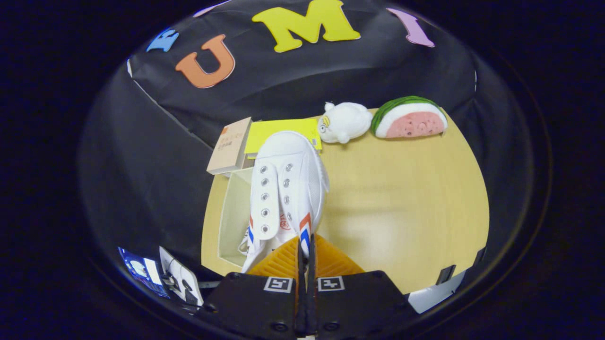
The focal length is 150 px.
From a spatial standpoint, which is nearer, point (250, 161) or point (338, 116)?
point (338, 116)

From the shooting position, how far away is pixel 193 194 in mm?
752

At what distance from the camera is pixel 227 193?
0.357m

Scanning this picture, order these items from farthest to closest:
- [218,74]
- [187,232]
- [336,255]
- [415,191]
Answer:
[187,232] → [218,74] → [415,191] → [336,255]

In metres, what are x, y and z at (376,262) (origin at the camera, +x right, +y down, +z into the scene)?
(0.179, 0.259, 0.294)

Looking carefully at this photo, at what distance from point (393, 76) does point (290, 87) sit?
48.5 centimetres

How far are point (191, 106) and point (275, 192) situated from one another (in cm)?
86.1

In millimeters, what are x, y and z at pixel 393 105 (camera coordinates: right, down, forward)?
(282, -255, 386)

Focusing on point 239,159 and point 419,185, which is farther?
point 239,159

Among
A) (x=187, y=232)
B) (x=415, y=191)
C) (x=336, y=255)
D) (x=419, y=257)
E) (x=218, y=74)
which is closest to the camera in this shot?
(x=336, y=255)

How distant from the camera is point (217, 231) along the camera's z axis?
46.9 centimetres

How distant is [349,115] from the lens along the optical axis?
43.9 cm

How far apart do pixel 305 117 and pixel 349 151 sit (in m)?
0.378

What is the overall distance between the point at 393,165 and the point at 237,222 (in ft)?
1.658

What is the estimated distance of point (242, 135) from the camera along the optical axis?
1.738ft

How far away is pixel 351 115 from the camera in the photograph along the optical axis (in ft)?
1.437

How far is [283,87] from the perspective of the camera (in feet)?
1.872

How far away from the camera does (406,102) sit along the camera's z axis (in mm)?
351

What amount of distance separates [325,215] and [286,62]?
0.668 m

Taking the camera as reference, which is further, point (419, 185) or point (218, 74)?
point (218, 74)

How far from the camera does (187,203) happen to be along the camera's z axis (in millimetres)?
705

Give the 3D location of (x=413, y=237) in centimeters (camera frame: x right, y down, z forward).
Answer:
(28.5, 19.4, 29.6)

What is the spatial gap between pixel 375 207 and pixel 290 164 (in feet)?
1.065
